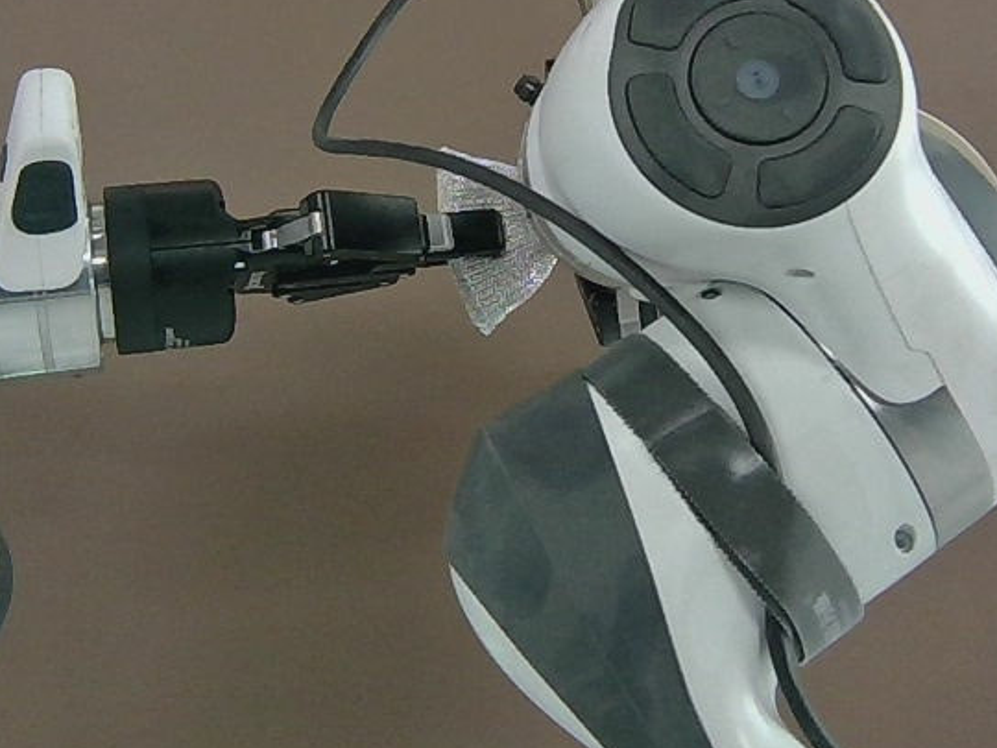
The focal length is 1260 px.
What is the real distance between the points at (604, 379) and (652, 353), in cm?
1.5
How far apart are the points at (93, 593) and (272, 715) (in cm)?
14.2
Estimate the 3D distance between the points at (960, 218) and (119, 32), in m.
0.691
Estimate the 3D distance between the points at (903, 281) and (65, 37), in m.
0.718
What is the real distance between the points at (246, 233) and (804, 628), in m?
0.308
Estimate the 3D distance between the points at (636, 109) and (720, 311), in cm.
7.4
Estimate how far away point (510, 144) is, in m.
0.869
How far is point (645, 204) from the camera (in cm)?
29.9
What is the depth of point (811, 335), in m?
0.325
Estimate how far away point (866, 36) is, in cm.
29.4
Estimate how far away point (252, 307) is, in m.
0.850
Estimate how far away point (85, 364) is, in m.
0.533
